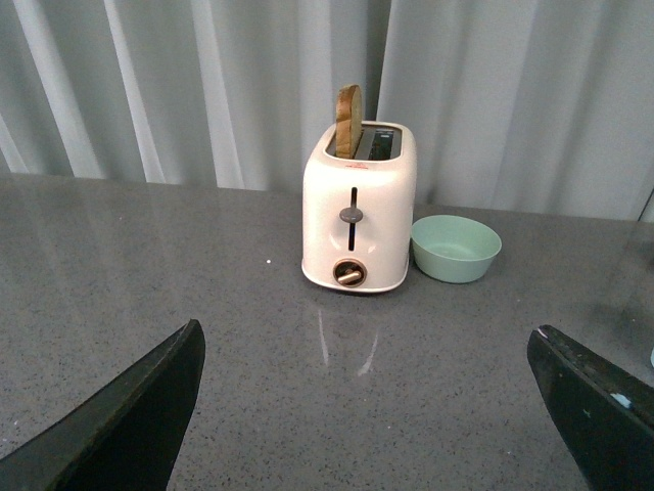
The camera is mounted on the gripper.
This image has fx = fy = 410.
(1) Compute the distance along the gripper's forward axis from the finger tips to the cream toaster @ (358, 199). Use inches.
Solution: Close to 12.6 in.
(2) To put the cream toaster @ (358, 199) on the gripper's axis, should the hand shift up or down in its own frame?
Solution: You'd move down.
